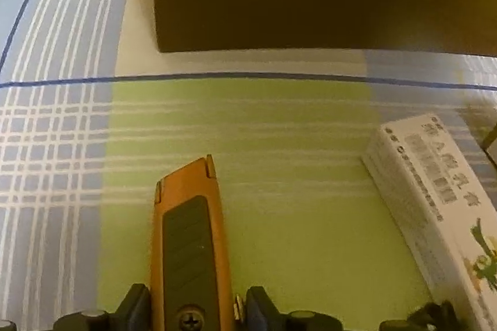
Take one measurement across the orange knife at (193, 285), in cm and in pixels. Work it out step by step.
Actual size ≈ 2.8 cm
Endpoints: (150, 288), (230, 284)
Size in pixels = √((230 − 150)² + (288 − 284)²) = 80 px
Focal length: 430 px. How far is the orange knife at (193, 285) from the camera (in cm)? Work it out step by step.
Depth = focal length × actual size ÷ size in pixels = 430 × 2.8 ÷ 80 = 15.1 cm
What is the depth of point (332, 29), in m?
0.233
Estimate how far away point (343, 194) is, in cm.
20.1
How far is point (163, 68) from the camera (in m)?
0.236
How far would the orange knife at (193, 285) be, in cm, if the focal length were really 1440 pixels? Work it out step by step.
Depth = focal length × actual size ÷ size in pixels = 1440 × 2.8 ÷ 80 = 50.4 cm
